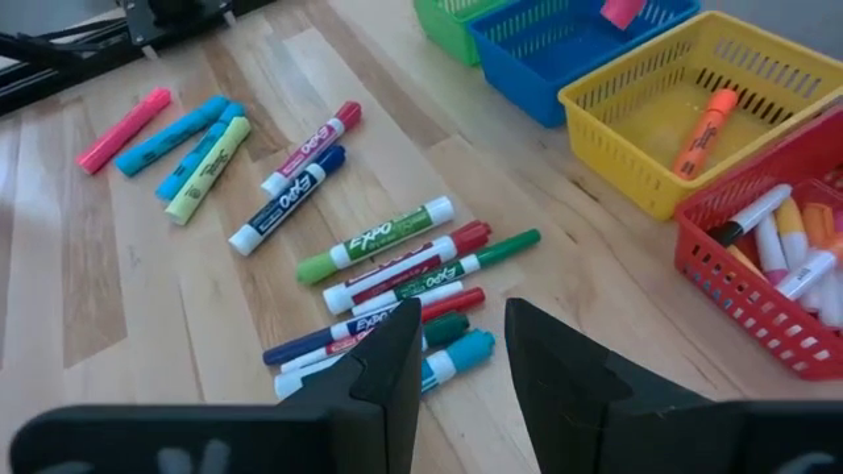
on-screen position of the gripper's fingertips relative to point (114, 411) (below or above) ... Above.
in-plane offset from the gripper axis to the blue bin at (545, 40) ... 107 millimeters right, 91 millimeters up.
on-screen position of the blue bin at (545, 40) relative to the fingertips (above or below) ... Above.
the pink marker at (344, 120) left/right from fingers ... 83 millimeters left.
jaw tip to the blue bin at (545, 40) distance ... 385 millimeters.
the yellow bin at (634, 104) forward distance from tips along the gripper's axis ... 262 millimeters.
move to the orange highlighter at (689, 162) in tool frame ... 172 millimeters right, 2 millimeters up, 197 millimeters forward.
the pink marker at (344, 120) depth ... 387 millimeters.
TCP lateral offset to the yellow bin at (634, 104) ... 158 millimeters right.
